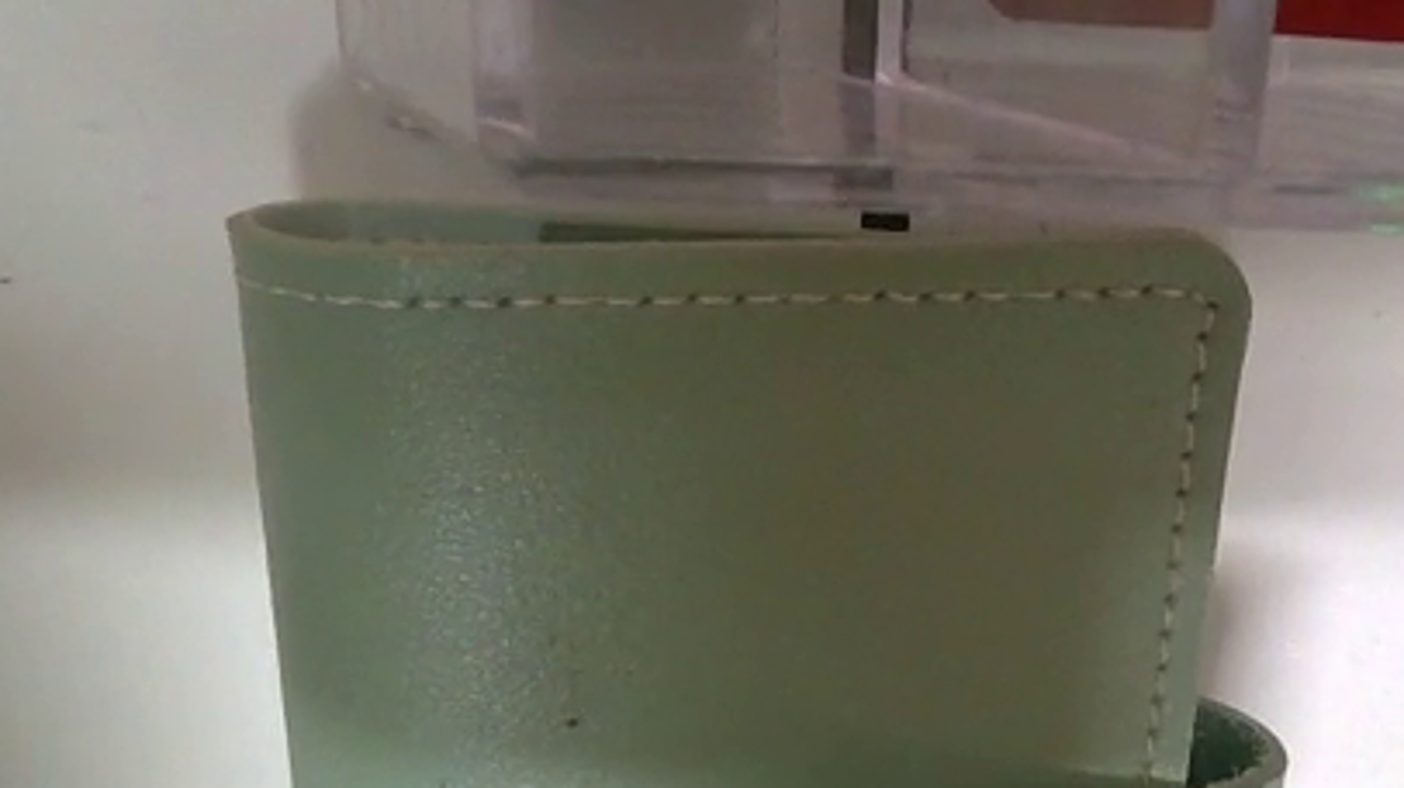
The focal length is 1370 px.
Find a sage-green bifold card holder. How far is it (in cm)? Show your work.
Pixel: (700, 561)
Edges: (285, 683), (1210, 580)
Span in pixels = √((1210 − 285)² + (683 − 580)²) = 931 px
Actual span ≈ 7.0 cm
Depth = focal length × actual span ÷ span in pixels = 1370 × 7.0 ÷ 931 = 10.3 cm
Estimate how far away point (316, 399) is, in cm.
9.0
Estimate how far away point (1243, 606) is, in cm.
12.9
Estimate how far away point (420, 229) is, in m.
0.091
